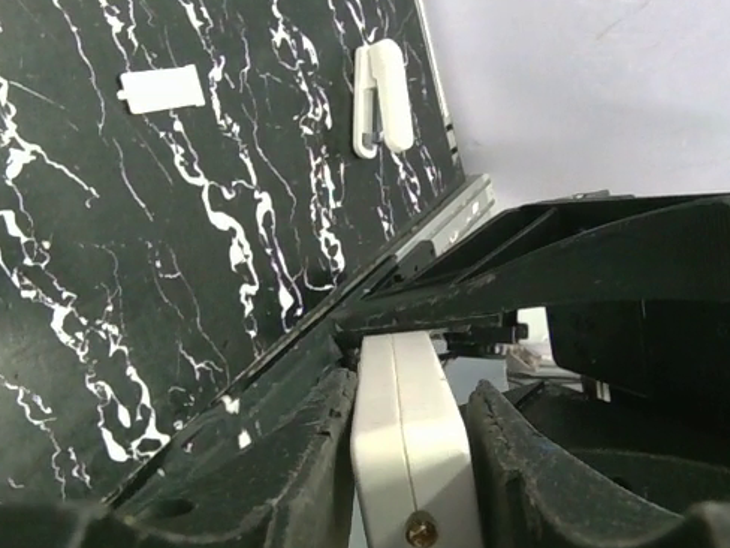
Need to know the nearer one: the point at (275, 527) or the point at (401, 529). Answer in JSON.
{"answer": "point at (275, 527)"}

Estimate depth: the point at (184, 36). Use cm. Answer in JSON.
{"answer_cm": 45.3}

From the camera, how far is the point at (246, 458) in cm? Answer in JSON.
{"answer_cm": 9.3}

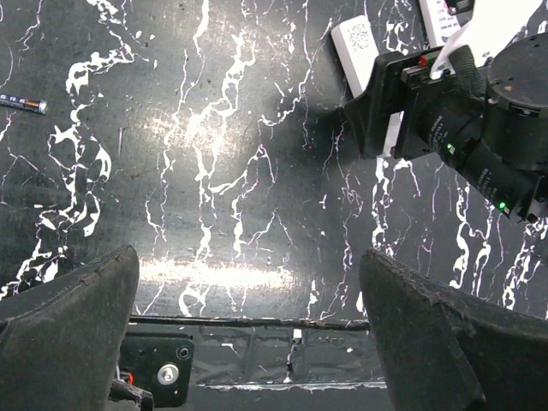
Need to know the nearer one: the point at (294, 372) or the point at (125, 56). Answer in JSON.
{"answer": "point at (125, 56)"}

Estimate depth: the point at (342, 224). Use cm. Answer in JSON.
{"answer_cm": 42.1}

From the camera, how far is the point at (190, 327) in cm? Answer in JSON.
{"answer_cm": 36.1}

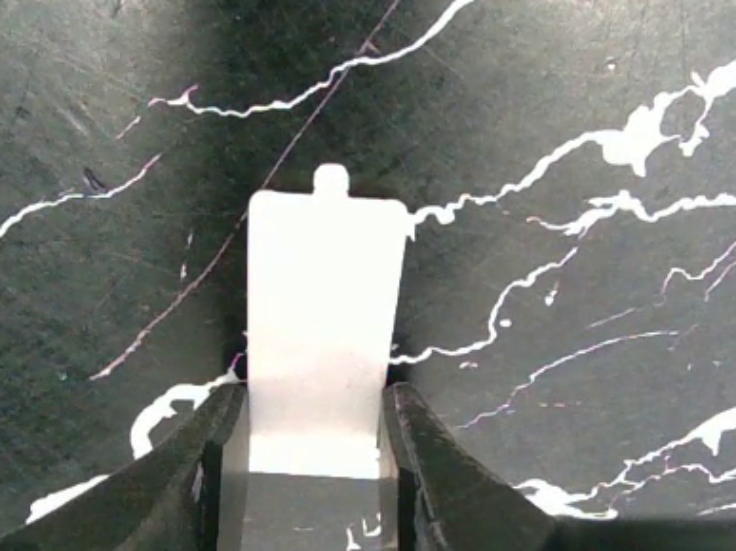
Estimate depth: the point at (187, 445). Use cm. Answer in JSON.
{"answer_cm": 10.9}

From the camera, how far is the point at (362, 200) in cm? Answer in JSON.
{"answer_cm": 12.6}

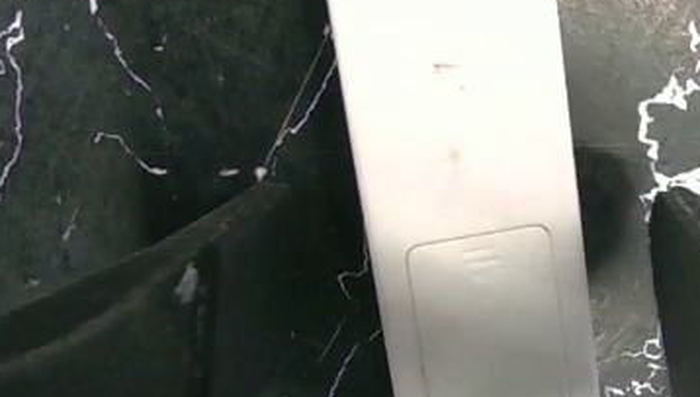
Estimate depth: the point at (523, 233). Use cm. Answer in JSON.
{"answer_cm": 13.5}

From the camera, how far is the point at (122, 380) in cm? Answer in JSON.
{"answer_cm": 9.1}

